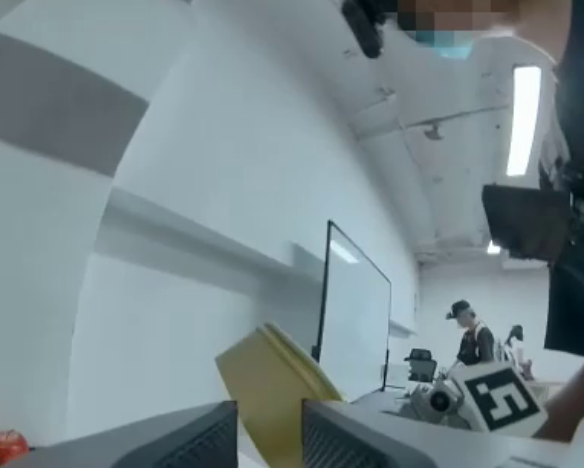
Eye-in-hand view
**Question:** How far away from the viewer does the point at x=185, y=251 sit? Report lengths in cm. Number only.
**Answer:** 79.9

**Question:** What distance separates the point at x=396, y=132 from the camera? Report lengths in cm. Number only.
**Answer:** 212.8

**Question:** Please report the distance between the lens and the point at x=340, y=318. Report lengths in cm. Number only.
**Answer:** 100.9

**Question:** In this picture, how far from the camera is the point at x=451, y=386? Report lengths in cm. Number only.
**Answer:** 14.5

**Question:** If I'm looking through this camera, how far away is the point at x=335, y=95? Report lengths in cm. Number only.
**Answer:** 191.6

**Question:** Depth to the point at x=433, y=248, please. Report lengths in cm. Number only.
**Answer:** 401.9

**Question:** Work out how far the point at x=81, y=262 is from the camera's viewpoint. Report lengths in cm. Number only.
**Answer:** 38.1

